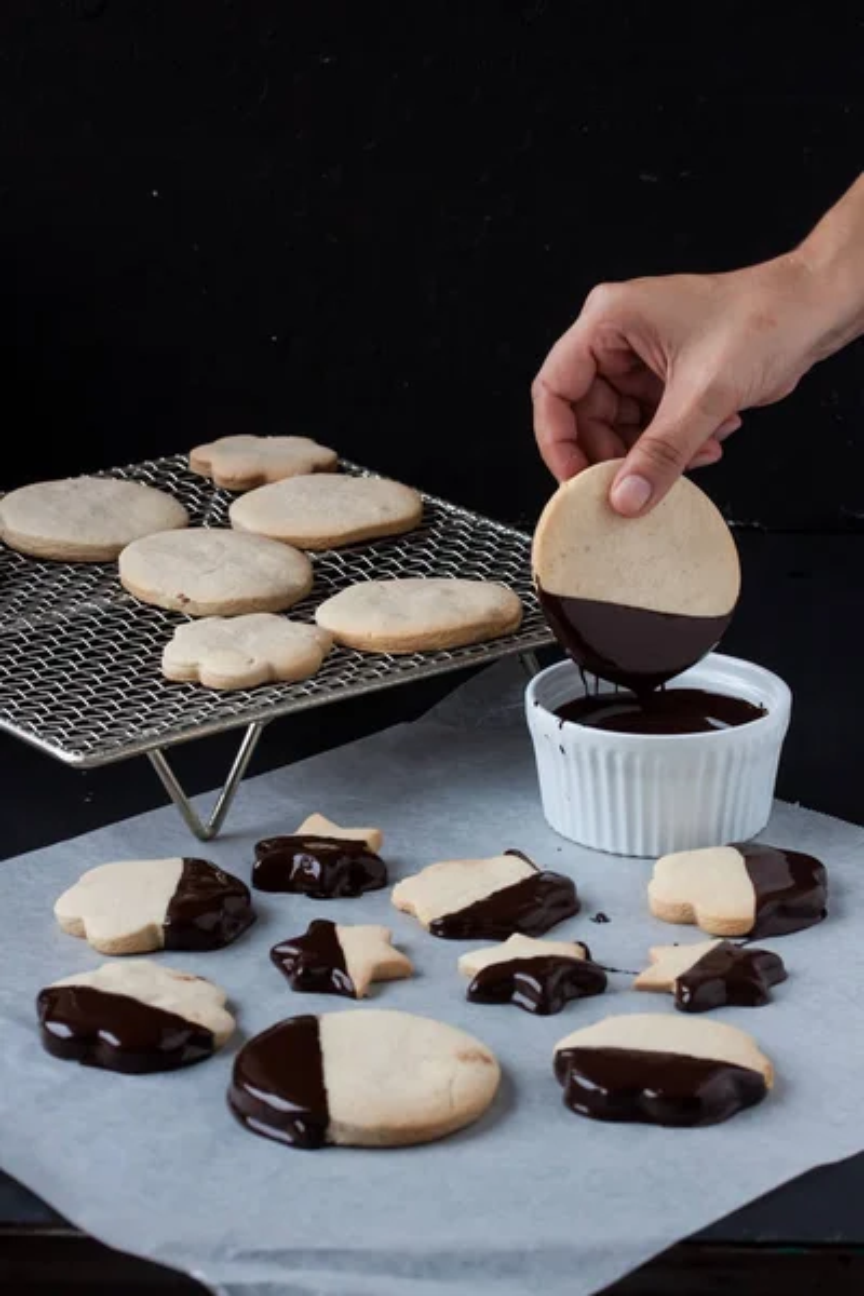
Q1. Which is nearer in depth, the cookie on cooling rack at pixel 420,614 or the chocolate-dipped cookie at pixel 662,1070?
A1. The chocolate-dipped cookie.

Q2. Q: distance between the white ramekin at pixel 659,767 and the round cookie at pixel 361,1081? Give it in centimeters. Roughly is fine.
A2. 21 centimeters.

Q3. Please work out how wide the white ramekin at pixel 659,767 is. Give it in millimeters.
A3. 81 millimeters.

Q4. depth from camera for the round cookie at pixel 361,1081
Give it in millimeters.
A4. 984 millimeters.

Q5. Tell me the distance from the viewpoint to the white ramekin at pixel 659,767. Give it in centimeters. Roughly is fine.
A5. 115 centimeters.

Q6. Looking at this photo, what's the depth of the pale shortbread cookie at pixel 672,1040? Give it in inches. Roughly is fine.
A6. 40 inches.

